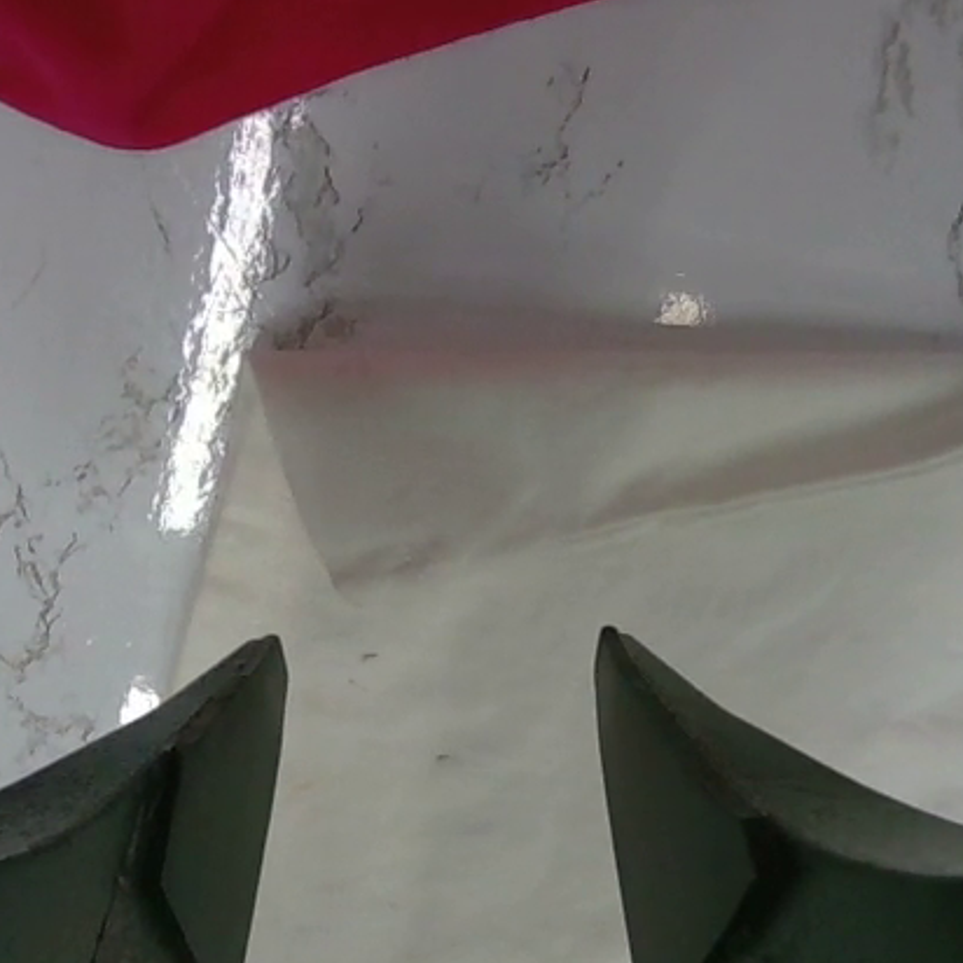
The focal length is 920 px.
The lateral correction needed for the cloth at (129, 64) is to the left.
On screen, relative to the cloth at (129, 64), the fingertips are lower.
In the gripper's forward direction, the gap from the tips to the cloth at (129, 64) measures 6 cm.
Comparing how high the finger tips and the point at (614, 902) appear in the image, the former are higher.
